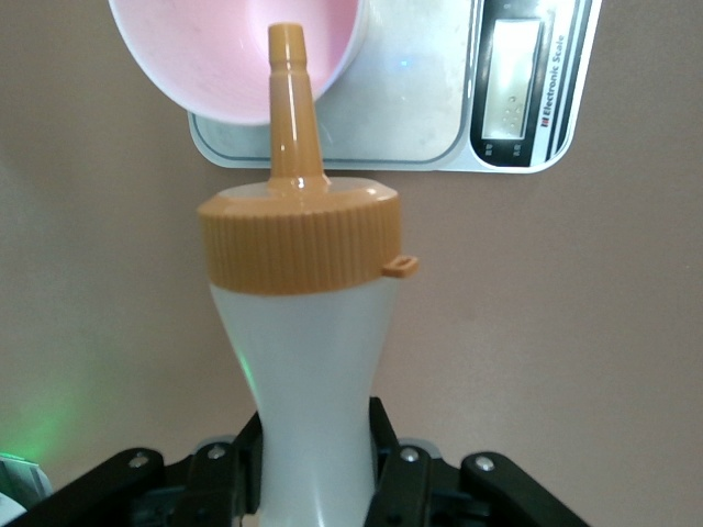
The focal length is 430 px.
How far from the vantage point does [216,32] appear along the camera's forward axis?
0.557ft

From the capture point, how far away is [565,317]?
283 millimetres

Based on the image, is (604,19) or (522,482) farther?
(604,19)

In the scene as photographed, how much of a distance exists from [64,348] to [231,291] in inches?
14.23

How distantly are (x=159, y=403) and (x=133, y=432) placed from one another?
0.056 m

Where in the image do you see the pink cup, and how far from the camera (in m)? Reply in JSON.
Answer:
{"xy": [225, 56], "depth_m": 0.168}

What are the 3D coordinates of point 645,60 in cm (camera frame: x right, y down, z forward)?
(14.8, -10.4, 21.4)

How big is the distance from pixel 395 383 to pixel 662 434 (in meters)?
0.199

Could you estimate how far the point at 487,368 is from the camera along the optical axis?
309 mm

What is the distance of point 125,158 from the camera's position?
0.282 m

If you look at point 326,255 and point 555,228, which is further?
point 555,228

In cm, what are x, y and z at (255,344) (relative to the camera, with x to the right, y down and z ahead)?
(-2.3, 1.9, 10.1)

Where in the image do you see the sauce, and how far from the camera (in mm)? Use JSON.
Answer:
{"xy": [302, 331], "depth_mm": 97}

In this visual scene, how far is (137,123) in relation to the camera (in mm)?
270

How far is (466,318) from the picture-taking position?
29.4cm

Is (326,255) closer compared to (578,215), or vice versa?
(326,255)

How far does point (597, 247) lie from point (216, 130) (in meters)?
0.233

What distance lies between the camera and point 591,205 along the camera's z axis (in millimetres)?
249

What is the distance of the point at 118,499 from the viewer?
100mm
